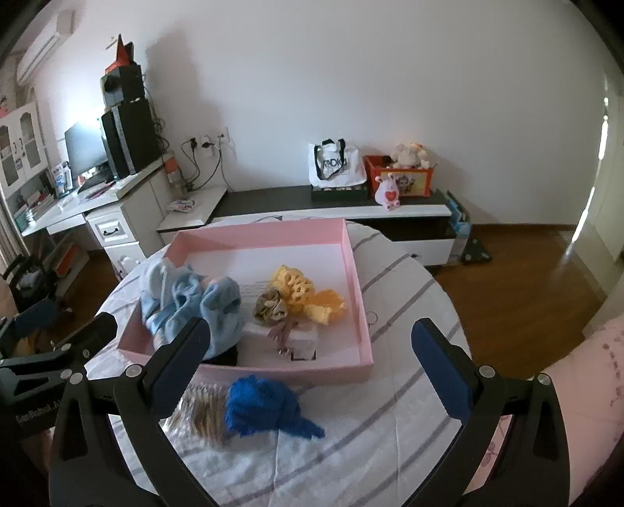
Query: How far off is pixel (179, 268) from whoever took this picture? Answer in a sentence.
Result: The image puts pixel (179, 268) at a depth of 26.8cm.
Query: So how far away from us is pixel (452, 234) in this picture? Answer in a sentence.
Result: From where the picture was taken, pixel (452, 234) is about 115.2cm away.
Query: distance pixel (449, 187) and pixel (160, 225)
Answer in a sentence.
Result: In the real scene, pixel (449, 187) and pixel (160, 225) are separated by 182.2cm, point to point.
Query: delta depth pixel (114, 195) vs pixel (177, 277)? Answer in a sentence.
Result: How much farther pixel (114, 195) is than pixel (177, 277) from the camera: 53.4cm.
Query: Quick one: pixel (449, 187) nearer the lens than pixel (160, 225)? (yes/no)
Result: No
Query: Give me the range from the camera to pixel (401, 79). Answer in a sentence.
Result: From where the picture was taken, pixel (401, 79) is about 100.5cm away.
